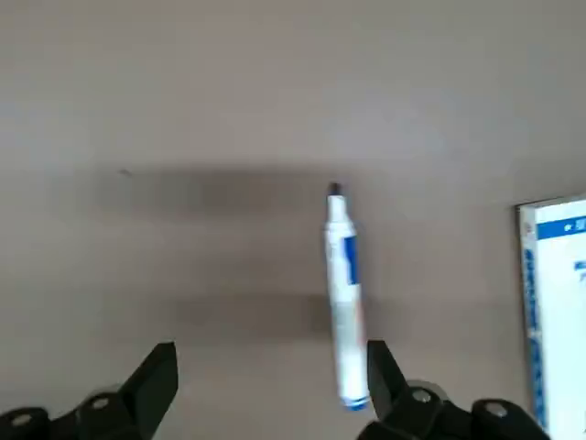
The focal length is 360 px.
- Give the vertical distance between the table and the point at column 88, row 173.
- Around 0.0 cm
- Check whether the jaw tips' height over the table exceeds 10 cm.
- No
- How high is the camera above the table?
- Around 20.9 cm
